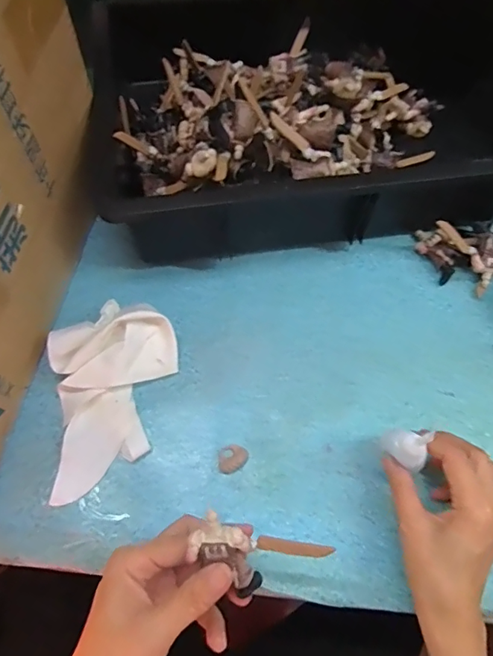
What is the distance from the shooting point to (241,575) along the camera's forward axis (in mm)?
270

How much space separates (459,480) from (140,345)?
26.3 cm

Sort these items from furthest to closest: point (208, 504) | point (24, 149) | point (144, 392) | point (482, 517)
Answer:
point (144, 392), point (208, 504), point (24, 149), point (482, 517)

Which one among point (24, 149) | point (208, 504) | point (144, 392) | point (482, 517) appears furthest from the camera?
point (144, 392)

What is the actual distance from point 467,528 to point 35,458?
0.319 meters

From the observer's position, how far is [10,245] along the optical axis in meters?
0.325

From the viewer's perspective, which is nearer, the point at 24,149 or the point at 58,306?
the point at 24,149

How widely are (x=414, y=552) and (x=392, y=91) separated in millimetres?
473

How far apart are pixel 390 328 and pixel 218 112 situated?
24.4 cm

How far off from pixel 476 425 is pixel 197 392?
0.779 feet

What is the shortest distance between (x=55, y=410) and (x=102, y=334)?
7.6 centimetres

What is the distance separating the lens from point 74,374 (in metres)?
0.385

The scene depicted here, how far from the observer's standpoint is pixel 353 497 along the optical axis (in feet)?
1.194

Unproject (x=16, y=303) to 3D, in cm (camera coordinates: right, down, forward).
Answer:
(-17.2, -1.8, 34.8)

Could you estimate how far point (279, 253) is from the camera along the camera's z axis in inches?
18.27

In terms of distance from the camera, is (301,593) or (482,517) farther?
(301,593)

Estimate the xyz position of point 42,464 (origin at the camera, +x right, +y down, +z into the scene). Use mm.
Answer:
(-162, 109, 368)

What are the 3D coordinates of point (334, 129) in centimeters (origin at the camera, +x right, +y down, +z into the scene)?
(7.6, -17.2, 40.0)

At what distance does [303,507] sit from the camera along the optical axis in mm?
361

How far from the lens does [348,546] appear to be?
0.349 m

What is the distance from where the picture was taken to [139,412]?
38.6cm

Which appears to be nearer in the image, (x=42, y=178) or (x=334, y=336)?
(x=42, y=178)

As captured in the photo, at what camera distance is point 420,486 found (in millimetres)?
372
